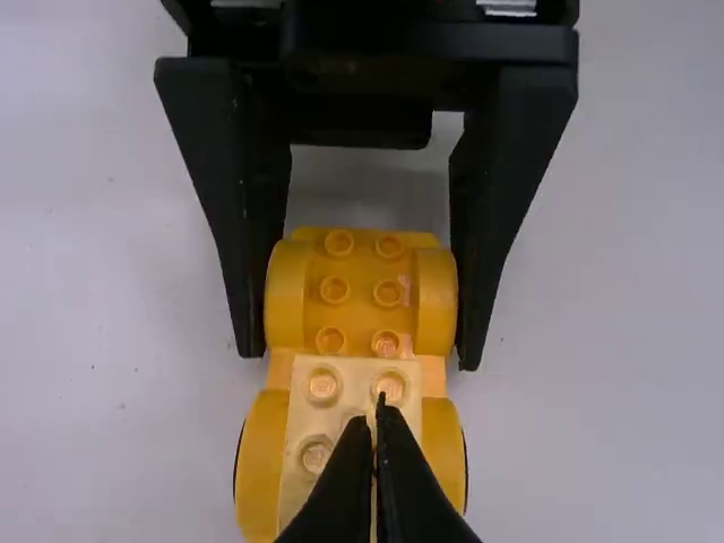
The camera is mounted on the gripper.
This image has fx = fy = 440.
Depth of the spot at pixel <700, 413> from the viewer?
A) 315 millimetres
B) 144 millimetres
B

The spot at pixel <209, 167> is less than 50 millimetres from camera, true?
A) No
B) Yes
A

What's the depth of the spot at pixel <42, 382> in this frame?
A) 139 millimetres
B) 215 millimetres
A

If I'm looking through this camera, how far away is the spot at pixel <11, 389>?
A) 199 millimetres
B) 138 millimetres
B

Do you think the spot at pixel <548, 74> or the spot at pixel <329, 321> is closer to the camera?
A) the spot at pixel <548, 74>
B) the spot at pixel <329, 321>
A

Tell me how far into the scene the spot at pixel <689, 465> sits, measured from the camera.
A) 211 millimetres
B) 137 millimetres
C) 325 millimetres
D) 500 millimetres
B

